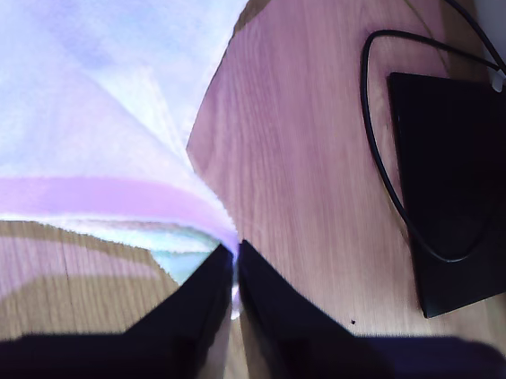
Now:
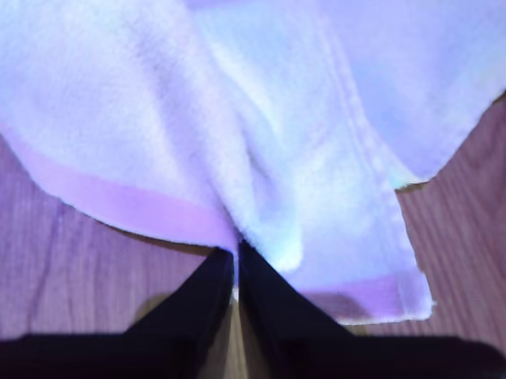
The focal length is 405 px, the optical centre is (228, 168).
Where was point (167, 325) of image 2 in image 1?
on the gripper
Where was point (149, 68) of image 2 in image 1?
out of view
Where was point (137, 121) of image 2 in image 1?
out of view
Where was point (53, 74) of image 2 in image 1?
out of view
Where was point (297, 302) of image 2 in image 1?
on the gripper
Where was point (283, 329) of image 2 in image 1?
on the gripper
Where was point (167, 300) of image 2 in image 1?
on the gripper
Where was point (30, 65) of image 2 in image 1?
out of view
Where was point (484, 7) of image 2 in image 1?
out of view
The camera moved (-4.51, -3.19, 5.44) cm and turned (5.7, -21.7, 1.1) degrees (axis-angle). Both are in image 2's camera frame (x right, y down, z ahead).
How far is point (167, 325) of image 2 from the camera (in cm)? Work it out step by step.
In image 1: it moves with the camera, so can't triangulate
Depth by eye ≈ 8.1 cm
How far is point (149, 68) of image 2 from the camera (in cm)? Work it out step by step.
In image 1: out of view, so can't triangulate
Depth by eye ≈ 12.8 cm
